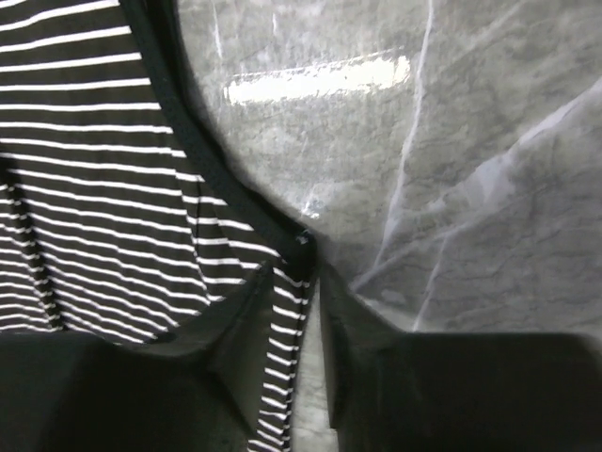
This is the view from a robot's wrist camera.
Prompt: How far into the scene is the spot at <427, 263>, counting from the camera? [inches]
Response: 5.1 inches

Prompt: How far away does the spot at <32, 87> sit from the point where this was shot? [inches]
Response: 7.4 inches

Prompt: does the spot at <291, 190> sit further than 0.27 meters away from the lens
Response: no

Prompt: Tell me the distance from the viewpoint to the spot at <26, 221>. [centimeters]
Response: 23.9 centimeters

